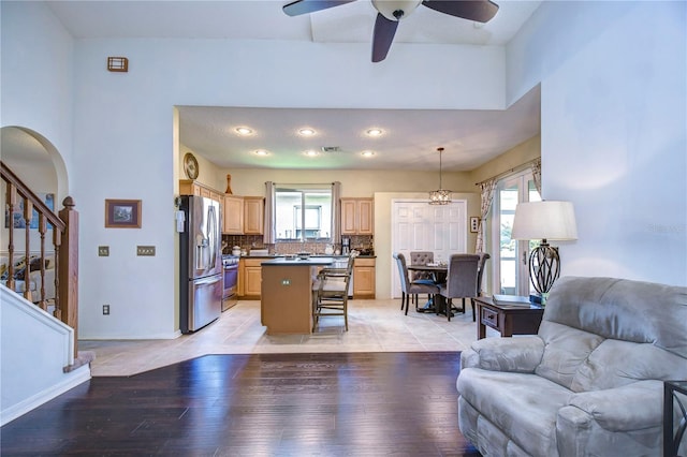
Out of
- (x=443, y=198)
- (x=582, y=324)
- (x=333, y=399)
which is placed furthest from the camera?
(x=443, y=198)

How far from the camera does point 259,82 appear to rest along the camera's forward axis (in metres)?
3.62

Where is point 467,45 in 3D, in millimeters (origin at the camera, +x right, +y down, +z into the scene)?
(1490, -2200, 3648)

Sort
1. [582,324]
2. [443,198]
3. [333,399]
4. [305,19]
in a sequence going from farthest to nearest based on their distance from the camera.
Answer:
[443,198], [305,19], [333,399], [582,324]

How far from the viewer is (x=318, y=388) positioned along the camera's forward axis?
2445mm

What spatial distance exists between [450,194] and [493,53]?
2.53 meters

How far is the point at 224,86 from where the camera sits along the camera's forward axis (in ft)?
11.8

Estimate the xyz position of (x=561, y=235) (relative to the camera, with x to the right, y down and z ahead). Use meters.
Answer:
(1.60, 0.05, 2.23)

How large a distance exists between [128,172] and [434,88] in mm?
3789

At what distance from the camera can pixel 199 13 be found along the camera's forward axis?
10.6 feet

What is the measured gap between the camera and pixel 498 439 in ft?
4.82

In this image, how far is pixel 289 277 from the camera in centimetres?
377

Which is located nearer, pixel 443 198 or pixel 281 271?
pixel 281 271

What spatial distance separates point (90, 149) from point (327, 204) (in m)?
4.20

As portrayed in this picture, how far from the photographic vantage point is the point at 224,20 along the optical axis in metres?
3.34

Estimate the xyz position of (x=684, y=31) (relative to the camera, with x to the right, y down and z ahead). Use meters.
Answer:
(1.93, -1.11, 1.72)

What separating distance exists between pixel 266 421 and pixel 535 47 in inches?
162

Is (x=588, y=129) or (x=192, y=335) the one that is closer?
(x=588, y=129)

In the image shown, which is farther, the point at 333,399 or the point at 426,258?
the point at 426,258

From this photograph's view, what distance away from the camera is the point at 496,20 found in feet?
10.7

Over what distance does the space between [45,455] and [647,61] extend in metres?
4.27

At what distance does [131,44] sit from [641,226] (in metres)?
5.21

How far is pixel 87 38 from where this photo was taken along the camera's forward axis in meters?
3.56
